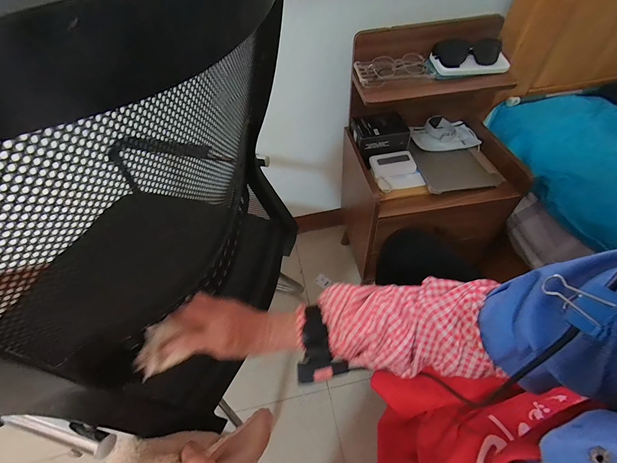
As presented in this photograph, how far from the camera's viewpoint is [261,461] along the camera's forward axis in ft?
2.535

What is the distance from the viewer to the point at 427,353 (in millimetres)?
347

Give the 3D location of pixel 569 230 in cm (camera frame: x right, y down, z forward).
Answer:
(55.5, -0.3, 60.8)

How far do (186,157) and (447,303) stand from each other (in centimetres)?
38.7

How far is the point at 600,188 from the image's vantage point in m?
0.646

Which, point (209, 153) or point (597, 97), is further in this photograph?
point (597, 97)

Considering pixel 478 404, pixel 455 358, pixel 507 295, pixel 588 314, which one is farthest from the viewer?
pixel 478 404

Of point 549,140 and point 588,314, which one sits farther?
point 549,140

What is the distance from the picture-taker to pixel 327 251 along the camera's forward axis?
116.1cm

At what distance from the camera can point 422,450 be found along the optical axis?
43.2 cm

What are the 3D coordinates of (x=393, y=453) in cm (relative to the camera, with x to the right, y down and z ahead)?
(16.0, 41.6, 53.6)

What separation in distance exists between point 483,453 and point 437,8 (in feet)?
3.560

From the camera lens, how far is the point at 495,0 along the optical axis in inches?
29.15

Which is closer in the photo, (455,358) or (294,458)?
(455,358)

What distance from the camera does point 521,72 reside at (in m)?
0.804

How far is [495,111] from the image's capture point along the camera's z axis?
0.789 metres

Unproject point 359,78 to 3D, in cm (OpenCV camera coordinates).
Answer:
(11.5, -34.3, 64.2)

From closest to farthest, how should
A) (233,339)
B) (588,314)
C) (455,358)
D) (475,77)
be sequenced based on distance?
(588,314) → (455,358) → (233,339) → (475,77)

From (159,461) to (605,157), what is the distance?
1.047 m

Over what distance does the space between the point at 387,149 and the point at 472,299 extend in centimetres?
52.6

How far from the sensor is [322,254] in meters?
1.160

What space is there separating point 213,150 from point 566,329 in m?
0.427

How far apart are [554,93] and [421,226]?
1.741ft
